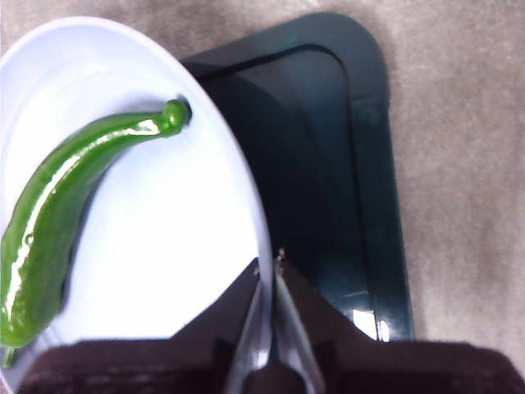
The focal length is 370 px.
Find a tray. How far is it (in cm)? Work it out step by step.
Pixel: (344, 164)
Edge pixels: (267, 28), (411, 316)
Size in the image = √((411 - 267)² + (316 - 28)²) = 322 px
Actual size ≈ 11.8 cm
Depth = focal length × actual size / size in the image = 370 × 11.8 / 322 = 13.6 cm
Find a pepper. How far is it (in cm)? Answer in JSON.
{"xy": [57, 222], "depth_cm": 17.1}
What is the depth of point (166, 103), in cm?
14.3
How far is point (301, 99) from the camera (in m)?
0.14
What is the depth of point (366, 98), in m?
0.13
